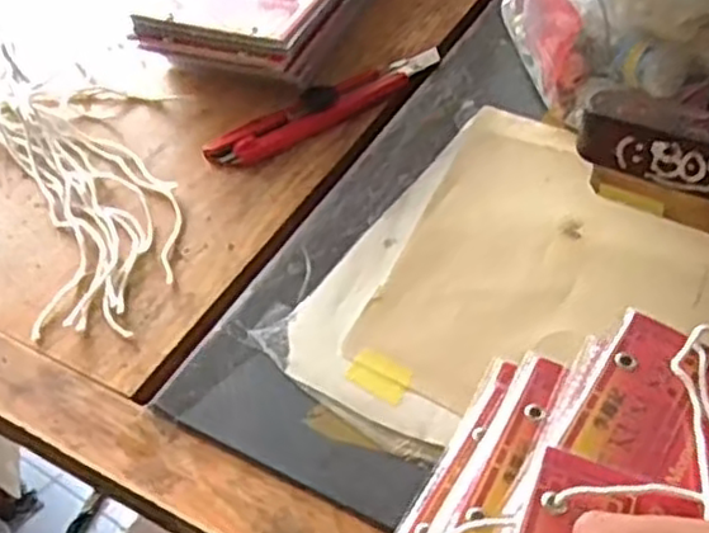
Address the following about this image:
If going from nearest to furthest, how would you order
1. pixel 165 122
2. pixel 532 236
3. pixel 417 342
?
pixel 417 342
pixel 532 236
pixel 165 122

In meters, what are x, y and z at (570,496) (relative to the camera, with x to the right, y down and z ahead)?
(0.076, 0.082, 0.290)

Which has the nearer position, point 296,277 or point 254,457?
point 254,457

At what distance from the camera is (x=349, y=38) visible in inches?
22.73

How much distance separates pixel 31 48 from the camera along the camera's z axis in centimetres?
62.7

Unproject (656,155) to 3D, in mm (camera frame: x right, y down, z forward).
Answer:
(137, -50, 371)

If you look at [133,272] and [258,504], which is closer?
[258,504]

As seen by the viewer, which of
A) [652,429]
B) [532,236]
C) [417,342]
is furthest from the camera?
[532,236]

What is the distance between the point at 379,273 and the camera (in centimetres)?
42.5

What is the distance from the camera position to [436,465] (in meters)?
0.350

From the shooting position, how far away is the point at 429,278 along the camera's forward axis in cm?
42.0

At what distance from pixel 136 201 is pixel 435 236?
0.571ft

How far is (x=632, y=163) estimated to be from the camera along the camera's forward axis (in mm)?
380

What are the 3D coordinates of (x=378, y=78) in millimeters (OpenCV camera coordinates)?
(16, -124, 548)

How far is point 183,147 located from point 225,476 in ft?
0.758

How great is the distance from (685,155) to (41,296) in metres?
0.330

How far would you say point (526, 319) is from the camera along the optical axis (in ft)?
1.314

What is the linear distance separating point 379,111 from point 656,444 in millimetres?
290

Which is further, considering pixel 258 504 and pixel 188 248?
pixel 188 248

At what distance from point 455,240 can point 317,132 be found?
13.2 centimetres

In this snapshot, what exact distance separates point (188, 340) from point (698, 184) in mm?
253

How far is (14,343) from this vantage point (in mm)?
421

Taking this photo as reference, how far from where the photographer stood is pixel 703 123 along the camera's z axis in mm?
364
